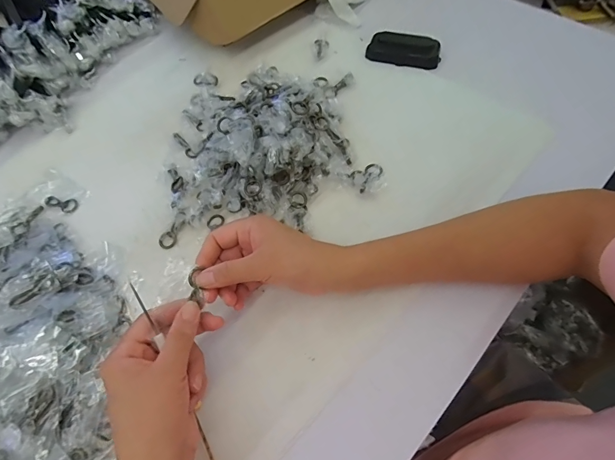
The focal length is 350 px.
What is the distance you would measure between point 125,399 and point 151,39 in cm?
60.6

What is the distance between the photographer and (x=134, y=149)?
522 millimetres

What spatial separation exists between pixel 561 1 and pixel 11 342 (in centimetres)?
87.1

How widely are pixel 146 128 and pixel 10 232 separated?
0.748 ft

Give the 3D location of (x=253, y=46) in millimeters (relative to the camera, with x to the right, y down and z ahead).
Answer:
(-92, -314, 598)

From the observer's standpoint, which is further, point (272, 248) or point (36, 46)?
point (36, 46)

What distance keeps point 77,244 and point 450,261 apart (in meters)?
0.46

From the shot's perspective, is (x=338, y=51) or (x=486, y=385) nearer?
(x=486, y=385)

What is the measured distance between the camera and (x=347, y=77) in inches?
20.19

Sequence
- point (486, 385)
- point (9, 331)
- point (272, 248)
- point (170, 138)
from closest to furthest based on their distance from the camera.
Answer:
point (272, 248) < point (9, 331) < point (486, 385) < point (170, 138)

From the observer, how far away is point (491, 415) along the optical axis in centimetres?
44.3

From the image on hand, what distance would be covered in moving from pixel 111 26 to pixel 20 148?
0.848 ft

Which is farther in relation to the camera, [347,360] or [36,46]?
[36,46]

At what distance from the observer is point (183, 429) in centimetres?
28.6

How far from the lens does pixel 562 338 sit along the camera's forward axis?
0.83m

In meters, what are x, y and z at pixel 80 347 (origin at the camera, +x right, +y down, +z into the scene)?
(-0.243, 0.126, 0.375)

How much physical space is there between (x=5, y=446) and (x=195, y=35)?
605 millimetres

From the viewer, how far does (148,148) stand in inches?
20.30

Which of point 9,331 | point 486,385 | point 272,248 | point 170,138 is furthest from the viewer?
point 170,138

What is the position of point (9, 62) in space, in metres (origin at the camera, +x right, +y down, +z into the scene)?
(-0.446, -0.251, 0.525)

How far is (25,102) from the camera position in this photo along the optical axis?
1.748 feet

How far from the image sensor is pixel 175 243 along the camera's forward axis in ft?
1.47

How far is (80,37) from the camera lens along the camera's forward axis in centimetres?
59.3
